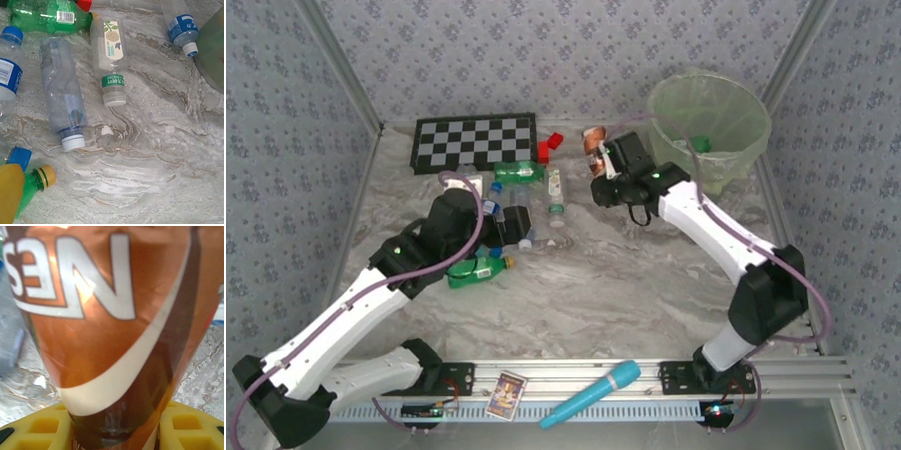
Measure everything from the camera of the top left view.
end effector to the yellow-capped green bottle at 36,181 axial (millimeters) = 126
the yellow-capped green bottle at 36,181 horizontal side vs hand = left
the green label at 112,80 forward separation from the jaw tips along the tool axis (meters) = 0.266
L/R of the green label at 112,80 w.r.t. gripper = left
